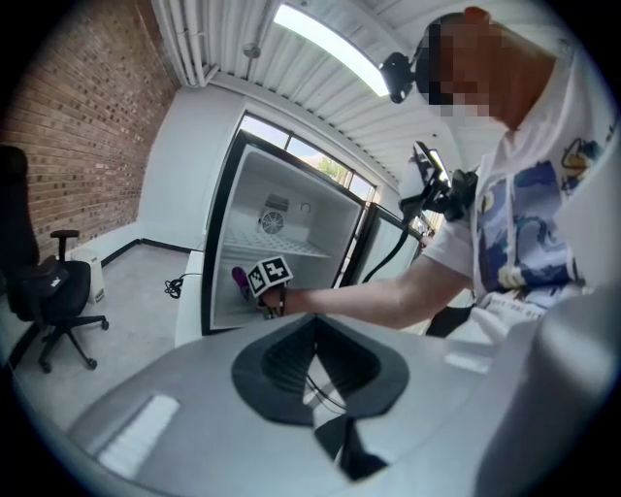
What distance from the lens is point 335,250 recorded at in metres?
0.476

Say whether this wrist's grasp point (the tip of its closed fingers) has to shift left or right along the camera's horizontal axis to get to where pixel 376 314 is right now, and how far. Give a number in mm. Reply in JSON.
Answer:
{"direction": "right", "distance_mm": 114}

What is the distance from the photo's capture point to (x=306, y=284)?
22.08 inches

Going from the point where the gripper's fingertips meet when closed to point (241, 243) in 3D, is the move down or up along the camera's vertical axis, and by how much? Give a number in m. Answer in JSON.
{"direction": "up", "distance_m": 0.057}

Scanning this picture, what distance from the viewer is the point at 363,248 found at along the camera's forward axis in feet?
1.378

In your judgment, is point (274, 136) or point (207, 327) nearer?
point (207, 327)

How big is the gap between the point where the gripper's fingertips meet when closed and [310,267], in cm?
44.7

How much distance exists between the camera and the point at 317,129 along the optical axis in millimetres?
2125

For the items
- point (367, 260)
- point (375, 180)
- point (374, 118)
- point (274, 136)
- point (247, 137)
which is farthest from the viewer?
point (375, 180)

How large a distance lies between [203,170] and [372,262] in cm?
250.5

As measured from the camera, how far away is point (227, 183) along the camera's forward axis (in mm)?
212

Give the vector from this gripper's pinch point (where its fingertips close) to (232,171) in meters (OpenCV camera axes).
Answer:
(-0.141, -0.175, 0.099)

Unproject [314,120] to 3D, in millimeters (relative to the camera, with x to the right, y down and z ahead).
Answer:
(31, -2089, 2031)

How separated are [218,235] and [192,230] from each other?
2443mm

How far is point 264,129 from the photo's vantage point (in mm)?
2077

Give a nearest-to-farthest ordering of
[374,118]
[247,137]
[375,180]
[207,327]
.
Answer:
[247,137] < [207,327] < [374,118] < [375,180]

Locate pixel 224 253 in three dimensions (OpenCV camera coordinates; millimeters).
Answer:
(-291, 30, 439)

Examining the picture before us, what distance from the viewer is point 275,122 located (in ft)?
6.781

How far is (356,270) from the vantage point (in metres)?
0.430

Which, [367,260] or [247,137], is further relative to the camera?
[367,260]

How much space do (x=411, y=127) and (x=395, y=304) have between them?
2.416m

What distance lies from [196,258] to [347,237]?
67.8 cm

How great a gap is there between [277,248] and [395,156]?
3.130 m

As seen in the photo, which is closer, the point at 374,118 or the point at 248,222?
the point at 248,222

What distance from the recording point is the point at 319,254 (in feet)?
1.484

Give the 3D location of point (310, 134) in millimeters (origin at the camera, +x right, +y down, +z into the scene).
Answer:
(-53, -1947, 2223)

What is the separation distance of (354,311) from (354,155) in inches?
124.59
